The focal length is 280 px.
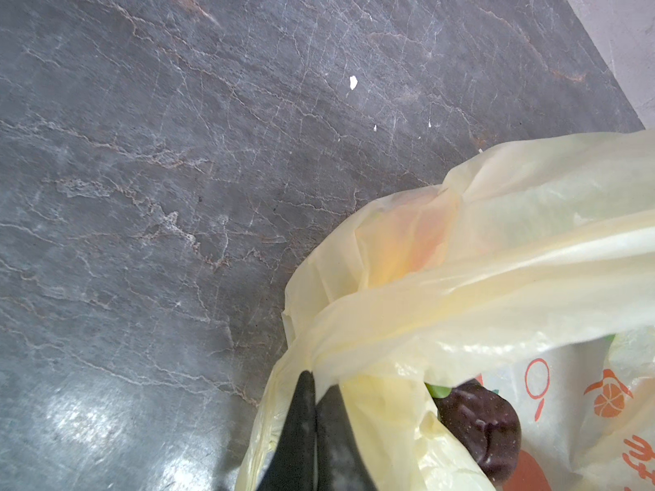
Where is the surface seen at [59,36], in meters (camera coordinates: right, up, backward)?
(-0.132, 0.096, -0.127)

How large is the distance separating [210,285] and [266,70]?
12.8cm

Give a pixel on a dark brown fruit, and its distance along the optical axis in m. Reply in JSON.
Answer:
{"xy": [482, 420], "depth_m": 0.150}

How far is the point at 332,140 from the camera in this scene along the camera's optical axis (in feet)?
0.602

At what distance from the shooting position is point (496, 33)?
27.0 centimetres

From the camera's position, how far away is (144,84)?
0.459ft

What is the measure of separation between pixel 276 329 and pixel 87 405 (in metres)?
0.089

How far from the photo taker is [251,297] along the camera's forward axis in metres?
0.154

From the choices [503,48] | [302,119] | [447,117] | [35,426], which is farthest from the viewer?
[503,48]

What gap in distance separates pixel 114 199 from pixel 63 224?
0.075 ft

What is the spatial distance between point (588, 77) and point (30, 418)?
55.6 cm

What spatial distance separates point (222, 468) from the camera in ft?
0.462

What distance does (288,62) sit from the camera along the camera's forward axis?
0.175 meters

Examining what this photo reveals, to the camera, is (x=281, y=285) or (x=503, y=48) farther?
(x=503, y=48)

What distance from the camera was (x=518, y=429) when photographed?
15.6 centimetres

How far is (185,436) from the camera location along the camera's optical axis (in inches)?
5.32

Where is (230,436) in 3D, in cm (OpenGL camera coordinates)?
(-5.0, -9.2, -14.3)

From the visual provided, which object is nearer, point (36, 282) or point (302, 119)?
point (36, 282)
